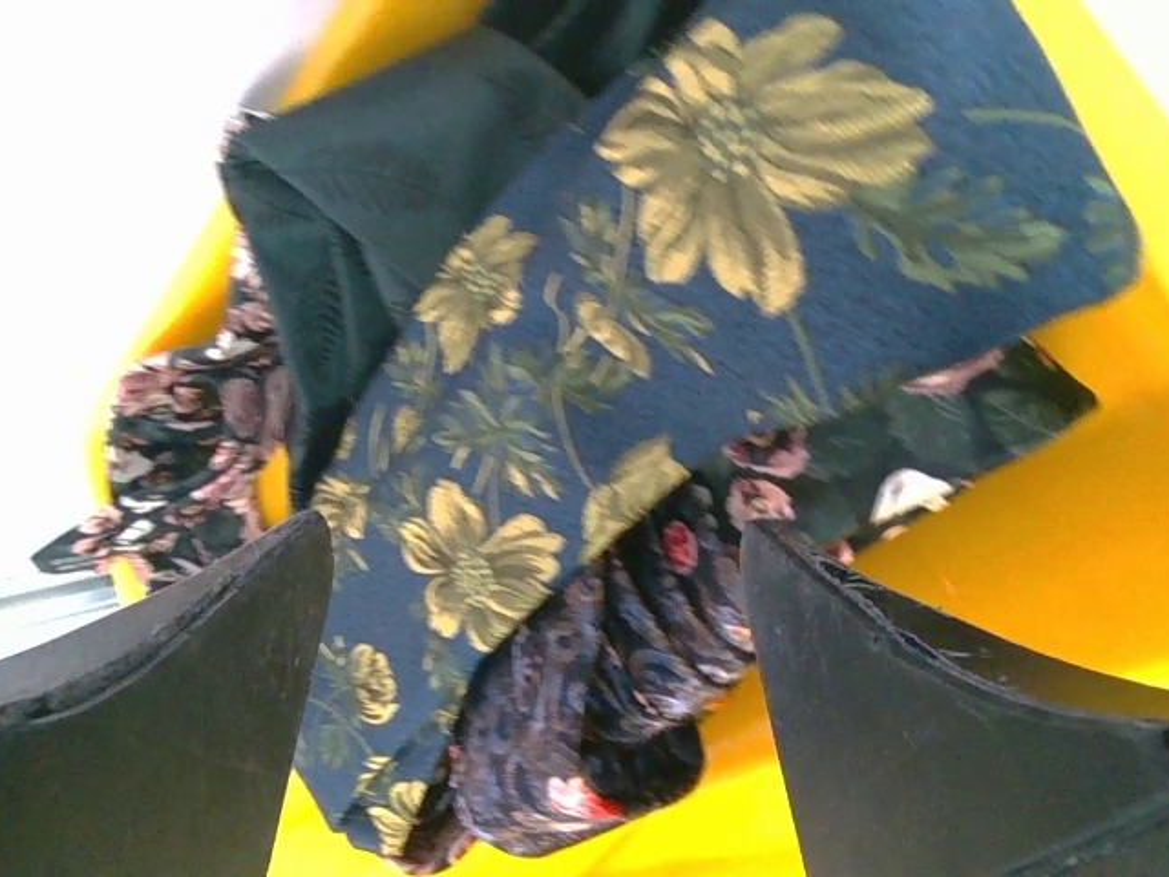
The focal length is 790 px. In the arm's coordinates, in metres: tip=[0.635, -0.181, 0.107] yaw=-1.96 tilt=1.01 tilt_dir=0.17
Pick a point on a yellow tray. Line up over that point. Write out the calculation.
Yellow tray: at (1120, 552)
Spot straight below the gripper: (611, 513)
Offset right in the image ≈ 0.087 m
Offset up in the image ≈ -0.007 m
Image right, in the arm's axes = (cos(yaw), sin(yaw)) = (cos(-1.96), sin(-1.96)) = (-0.379, -0.925)
Image up, in the arm's axes = (-sin(yaw), cos(yaw)) = (0.925, -0.379)
Move = offset right * image right + offset up * image up = 0.087 * (-0.379, -0.925) + (-0.007) * (0.925, -0.379) = (-0.039, -0.078) m
New position = tip + move = (0.635, -0.181) + (-0.039, -0.078) = (0.596, -0.259) m
Length of the move = sqrt((-0.039)^2 + (-0.078)^2) = 0.087 m
Lined up to begin with (within 0.02 m)? 0.087 >= 0.02, so no
